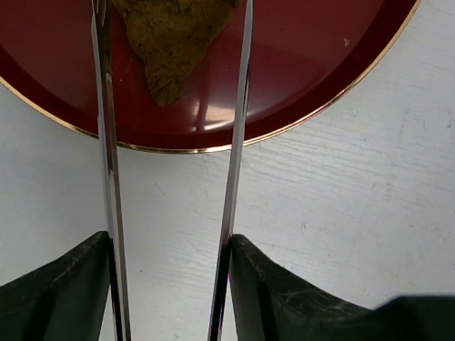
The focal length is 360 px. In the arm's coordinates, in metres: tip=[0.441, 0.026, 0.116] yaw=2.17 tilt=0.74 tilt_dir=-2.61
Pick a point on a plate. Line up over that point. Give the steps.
Plate: at (323, 32)
Going straight down, the gripper lands at: (166, 204)
Offset right in the picture ≈ 0.100 m
Offset up in the picture ≈ 0.113 m
Picture right, in the arm's axes = (cos(yaw), sin(yaw)) = (cos(2.17), sin(2.17)) = (-0.564, 0.826)
Picture up, in the arm's axes = (-sin(yaw), cos(yaw)) = (-0.826, -0.564)
Move = offset right * picture right + offset up * picture up = 0.100 * (-0.564, 0.826) + 0.113 * (-0.826, -0.564) = (-0.150, 0.019) m
Goal = tip + move = (0.441, 0.026) + (-0.150, 0.019) = (0.291, 0.045) m
Distance to move = sqrt((-0.150)^2 + 0.019^2) = 0.151 m
Lined up already (within 0.02 m)? 0.151 >= 0.02, so no
